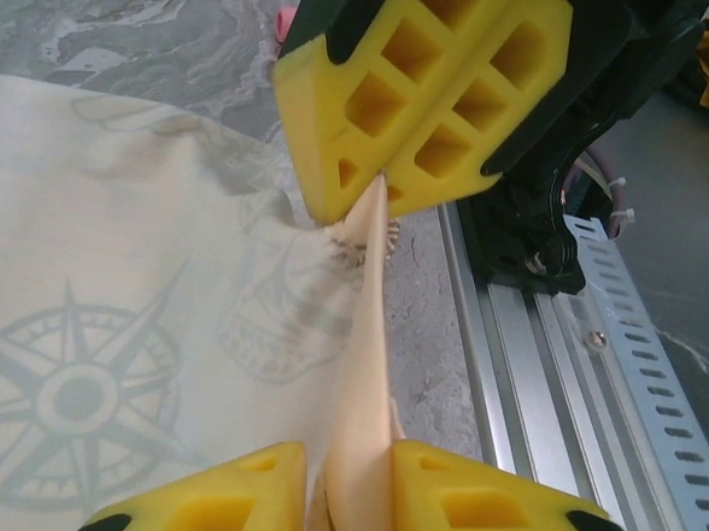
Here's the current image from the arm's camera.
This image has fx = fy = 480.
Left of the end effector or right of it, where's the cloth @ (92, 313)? left
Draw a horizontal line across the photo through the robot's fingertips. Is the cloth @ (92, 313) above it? yes
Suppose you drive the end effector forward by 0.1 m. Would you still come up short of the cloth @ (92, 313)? no
